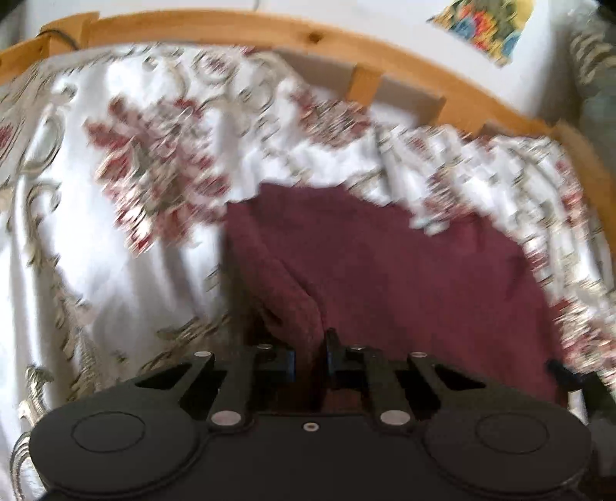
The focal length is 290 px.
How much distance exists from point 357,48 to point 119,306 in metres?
0.472

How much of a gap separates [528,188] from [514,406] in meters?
0.504

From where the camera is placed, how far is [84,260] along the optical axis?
0.504 feet

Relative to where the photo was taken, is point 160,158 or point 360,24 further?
point 360,24

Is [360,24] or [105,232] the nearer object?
[105,232]

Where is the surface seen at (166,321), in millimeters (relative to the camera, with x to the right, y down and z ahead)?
(-98, 37, 175)

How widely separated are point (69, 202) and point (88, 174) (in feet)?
0.089

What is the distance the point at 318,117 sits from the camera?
392mm

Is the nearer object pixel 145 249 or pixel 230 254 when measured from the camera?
pixel 145 249

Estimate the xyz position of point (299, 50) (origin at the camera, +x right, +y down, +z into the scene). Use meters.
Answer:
(-0.018, -0.339, 0.361)

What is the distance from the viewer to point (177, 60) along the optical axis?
0.254m

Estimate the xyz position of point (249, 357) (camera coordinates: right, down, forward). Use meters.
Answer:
(-0.021, 0.031, 0.094)

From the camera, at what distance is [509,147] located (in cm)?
43.4

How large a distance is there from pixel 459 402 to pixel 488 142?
567 millimetres

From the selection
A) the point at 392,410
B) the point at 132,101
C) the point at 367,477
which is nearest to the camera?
the point at 367,477

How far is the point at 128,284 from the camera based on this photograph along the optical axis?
171 millimetres

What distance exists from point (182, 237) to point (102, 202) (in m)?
0.076

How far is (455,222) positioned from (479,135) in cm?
33.8

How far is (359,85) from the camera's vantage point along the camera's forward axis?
0.415 metres

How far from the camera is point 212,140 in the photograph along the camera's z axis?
0.276 metres

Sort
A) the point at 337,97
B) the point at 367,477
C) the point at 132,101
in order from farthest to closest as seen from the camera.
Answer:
the point at 337,97, the point at 132,101, the point at 367,477

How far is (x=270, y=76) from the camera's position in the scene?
347 millimetres

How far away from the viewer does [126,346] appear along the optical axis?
15.8 centimetres
